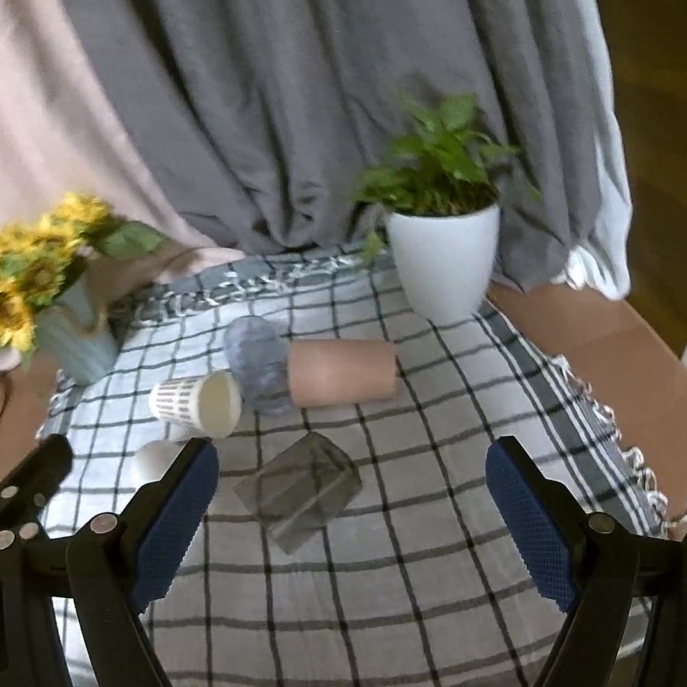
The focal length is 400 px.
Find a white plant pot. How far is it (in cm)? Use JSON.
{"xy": [443, 254], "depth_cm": 42.7}
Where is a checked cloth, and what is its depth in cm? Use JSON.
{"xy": [408, 614], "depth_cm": 25.0}
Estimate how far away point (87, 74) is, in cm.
41.6
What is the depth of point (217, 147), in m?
0.490
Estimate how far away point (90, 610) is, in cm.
4.5
